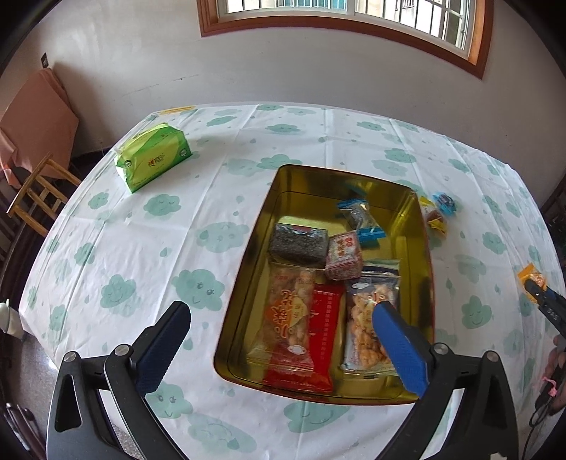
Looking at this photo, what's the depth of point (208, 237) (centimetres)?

25.6 centimetres from the camera.

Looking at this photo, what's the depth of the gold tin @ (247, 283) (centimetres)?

20.1 centimetres from the camera.

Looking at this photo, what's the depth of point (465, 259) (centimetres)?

22.7 centimetres from the camera.

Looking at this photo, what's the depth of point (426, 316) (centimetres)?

15.8 centimetres from the camera.

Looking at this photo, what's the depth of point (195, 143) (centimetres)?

38.2 centimetres from the camera.

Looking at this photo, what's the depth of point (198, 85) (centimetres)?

98.0 centimetres from the camera.

